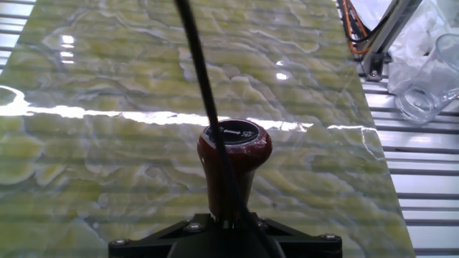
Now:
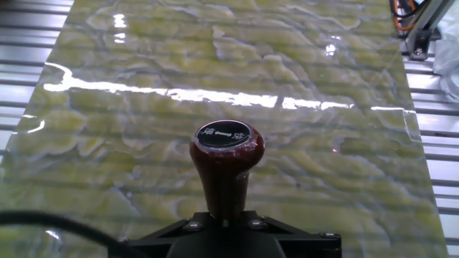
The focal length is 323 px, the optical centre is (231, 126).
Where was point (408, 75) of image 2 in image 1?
[366, 95]
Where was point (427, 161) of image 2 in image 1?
[391, 176]
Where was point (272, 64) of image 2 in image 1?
[240, 85]
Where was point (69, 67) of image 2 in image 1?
[23, 88]
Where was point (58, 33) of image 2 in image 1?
[9, 53]
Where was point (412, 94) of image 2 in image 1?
[371, 113]
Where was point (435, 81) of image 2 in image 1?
[390, 100]
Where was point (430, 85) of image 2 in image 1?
[386, 104]
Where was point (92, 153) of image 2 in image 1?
[52, 182]
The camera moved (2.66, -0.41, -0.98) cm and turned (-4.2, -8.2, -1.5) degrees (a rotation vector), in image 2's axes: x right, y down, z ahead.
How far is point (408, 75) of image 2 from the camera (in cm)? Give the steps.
Same point in image 1: (366, 95)
Lens distortion: small
Corrected for the turn = (366, 95) rotated by (4.2, 8.2, 1.5) degrees = (427, 72)
Shift in x = 427 - 408 = 19 px
Pixels from centre = 427 - 231 = 196 px
Depth = (focal length × move right - pixels from centre × move ahead) / shift = (323 × 2.66 - 196 × (-0.98)) / 19 = (859.18 - (-192.08)) / 19 = 1051.26 / 19 = 55.3 cm
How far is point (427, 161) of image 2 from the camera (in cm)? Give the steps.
Same point in image 1: (391, 176)
Lens distortion: small
Corrected for the turn = (391, 176) rotated by (4.2, 8.2, 1.5) degrees = (450, 160)
Shift in x = 450 - 427 = 23 px
Pixels from centre = 450 - 231 = 219 px
Depth = (focal length × move right - pixels from centre × move ahead) / shift = (323 × 2.66 - 219 × (-0.98)) / 23 = (859.18 - (-214.62)) / 23 = 1073.8 / 23 = 46.7 cm
